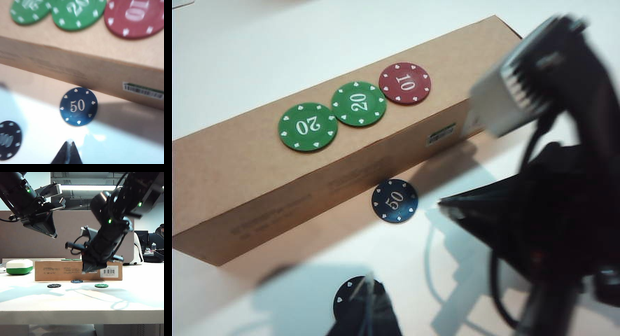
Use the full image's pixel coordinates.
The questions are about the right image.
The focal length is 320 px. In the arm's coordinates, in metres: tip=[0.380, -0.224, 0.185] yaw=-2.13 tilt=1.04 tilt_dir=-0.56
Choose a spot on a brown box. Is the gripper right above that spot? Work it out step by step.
Brown box: pixel (256, 182)
Going straight down, the gripper lands at: (386, 332)
Gap right in the picture ≈ -0.080 m
Gap up in the picture ≈ 0.076 m
Picture right, in the arm's axes = (cos(yaw), sin(yaw)) = (cos(-2.13), sin(-2.13)) = (-0.531, -0.848)
Picture up, in the arm's axes = (-sin(yaw), cos(yaw)) = (0.848, -0.531)
Move = gap right × picture right + gap up × picture up = -0.080 × (-0.531, -0.848) + 0.076 × (0.848, -0.531) = (0.107, 0.027) m
New position = tip + move = (0.380, -0.224) + (0.107, 0.027) = (0.487, -0.197) m
Distance to move = √(0.107² + 0.027²) = 0.110 m
Lined up (within 0.02 m)? 0.110 ≥ 0.02, so no
